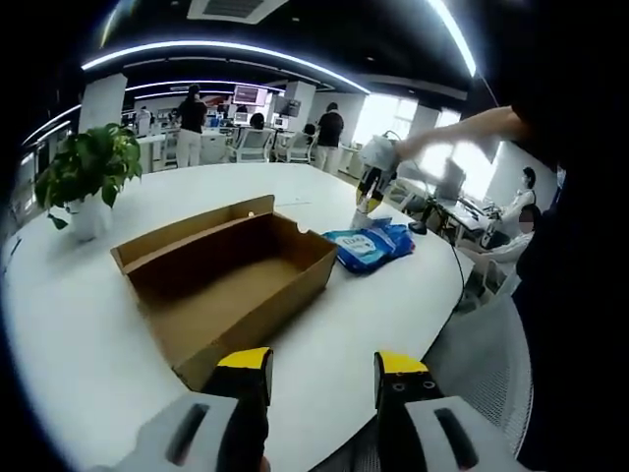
| the surface at x=335, y=80 distance to camera | 12.4 ft |
| depth to the surface at x=495, y=273 | 4.2 ft |
| greater camera distance (the surface at x=333, y=183, the surface at x=221, y=123) | the surface at x=221, y=123 |
| depth to the surface at x=315, y=177 | 3.4 ft |
| direct distance the surface at x=221, y=123–the surface at x=335, y=80 | 10.0 ft |
| distance between the surface at x=495, y=273 and the surface at x=292, y=156 | 10.1 ft |
| the surface at x=283, y=413 distance from viewpoint | 0.6 ft |
